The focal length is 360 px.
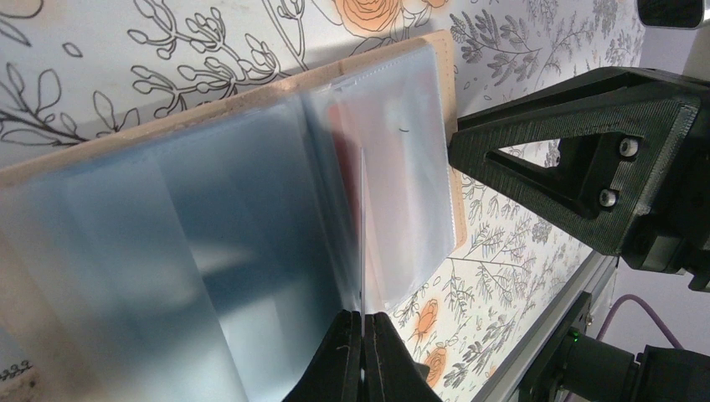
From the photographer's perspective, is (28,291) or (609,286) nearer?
(28,291)

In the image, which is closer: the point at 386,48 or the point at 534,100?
the point at 386,48

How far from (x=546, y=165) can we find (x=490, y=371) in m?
0.167

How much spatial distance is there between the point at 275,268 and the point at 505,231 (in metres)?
0.190

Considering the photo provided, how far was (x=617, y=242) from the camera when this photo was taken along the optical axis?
0.145m

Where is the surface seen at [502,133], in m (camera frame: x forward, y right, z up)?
(0.147, 0.060, 0.027)

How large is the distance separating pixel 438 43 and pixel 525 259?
0.207 meters

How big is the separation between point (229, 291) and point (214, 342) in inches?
0.59

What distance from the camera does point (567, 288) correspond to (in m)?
0.412

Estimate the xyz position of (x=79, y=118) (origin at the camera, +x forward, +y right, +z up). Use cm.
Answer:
(7.5, -5.8, 1.7)

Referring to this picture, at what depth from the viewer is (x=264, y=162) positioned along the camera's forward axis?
10.1cm

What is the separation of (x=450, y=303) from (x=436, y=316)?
0.048 ft

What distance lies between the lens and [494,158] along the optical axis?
0.160m

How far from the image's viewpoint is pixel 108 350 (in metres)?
0.085

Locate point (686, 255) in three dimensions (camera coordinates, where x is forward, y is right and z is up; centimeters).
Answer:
(13.0, 12.0, -2.0)

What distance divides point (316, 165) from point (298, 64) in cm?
3.1

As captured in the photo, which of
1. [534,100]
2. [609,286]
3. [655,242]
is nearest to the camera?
[655,242]

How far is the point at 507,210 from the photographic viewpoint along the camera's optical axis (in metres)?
0.247

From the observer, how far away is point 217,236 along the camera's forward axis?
9.5 centimetres

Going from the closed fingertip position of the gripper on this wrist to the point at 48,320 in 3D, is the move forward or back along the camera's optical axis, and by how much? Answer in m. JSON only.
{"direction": "back", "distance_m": 0.018}

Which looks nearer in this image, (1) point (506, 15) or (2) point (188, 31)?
(2) point (188, 31)

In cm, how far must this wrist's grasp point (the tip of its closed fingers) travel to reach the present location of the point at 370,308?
4.9

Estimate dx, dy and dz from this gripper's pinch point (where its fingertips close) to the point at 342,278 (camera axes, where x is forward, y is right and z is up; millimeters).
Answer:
(36, -7, 6)

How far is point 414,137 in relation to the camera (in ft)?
0.462

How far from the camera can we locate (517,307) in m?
0.300

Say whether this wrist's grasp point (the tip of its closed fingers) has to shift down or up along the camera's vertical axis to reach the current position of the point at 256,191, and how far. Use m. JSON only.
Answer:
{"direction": "up", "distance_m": 0.037}

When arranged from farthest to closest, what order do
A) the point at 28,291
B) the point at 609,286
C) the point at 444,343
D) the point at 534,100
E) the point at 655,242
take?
1. the point at 609,286
2. the point at 444,343
3. the point at 534,100
4. the point at 655,242
5. the point at 28,291
